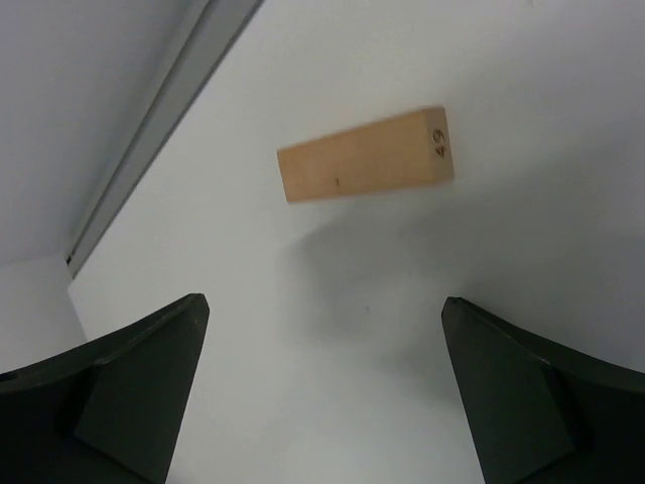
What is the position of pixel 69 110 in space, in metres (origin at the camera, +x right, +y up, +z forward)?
(-0.213, 0.111, 0.320)

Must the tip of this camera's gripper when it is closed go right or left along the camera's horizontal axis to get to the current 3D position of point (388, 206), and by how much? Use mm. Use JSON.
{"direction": "right", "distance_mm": 26}

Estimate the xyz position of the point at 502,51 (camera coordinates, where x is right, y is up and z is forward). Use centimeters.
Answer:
(5.2, 5.8, 11.8)

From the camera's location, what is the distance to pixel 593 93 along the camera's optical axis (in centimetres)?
10.5

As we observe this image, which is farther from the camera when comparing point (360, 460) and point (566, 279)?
point (360, 460)

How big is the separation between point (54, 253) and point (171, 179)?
53.8 centimetres

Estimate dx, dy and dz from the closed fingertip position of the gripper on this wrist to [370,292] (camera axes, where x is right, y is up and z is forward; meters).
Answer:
(0.021, 0.001, 0.030)

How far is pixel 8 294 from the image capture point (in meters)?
0.654

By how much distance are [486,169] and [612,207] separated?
37 millimetres

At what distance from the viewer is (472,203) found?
0.136m

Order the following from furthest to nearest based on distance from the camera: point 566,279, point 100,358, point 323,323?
point 323,323 → point 566,279 → point 100,358

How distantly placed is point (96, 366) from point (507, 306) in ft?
0.402

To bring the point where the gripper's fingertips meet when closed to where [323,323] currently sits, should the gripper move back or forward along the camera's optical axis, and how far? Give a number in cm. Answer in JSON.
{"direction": "forward", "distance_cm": 5.7}

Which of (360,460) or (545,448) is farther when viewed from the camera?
(360,460)

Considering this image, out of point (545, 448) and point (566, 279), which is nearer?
point (545, 448)

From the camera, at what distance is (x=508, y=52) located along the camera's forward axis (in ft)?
0.383

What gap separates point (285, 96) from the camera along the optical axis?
18.5 centimetres

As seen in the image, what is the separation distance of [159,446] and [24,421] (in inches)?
2.16

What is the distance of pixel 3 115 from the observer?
11.74 inches

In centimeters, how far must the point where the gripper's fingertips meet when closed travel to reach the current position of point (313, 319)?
6.5

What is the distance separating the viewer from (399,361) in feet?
0.580

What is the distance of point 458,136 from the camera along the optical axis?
0.133m

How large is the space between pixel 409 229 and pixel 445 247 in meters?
0.016

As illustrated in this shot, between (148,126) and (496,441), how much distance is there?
29.8 centimetres

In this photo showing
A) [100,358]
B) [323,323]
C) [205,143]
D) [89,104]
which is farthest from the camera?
[89,104]

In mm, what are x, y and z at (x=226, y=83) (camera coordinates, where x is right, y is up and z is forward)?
(-56, 88, 213)

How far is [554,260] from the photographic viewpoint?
0.122m
